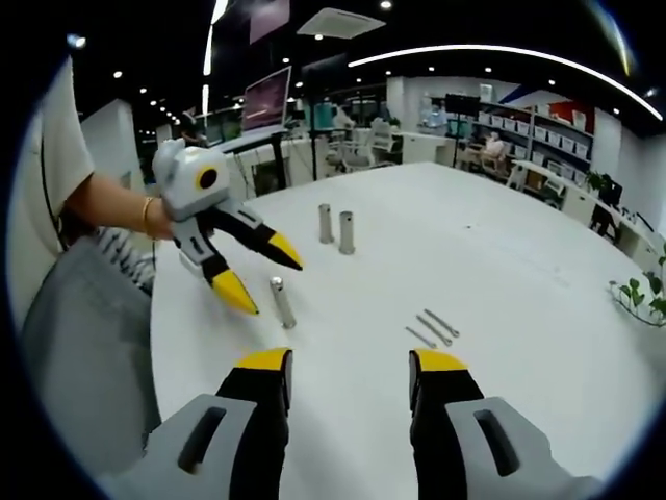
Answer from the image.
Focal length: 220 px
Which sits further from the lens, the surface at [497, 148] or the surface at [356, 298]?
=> The surface at [497, 148] sits farther back.
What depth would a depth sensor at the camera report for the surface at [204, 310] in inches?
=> Looks like 9.6in.
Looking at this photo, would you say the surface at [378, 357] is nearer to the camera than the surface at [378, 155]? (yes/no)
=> yes
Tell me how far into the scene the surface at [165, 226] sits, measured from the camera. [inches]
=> 7.4in, roughly.
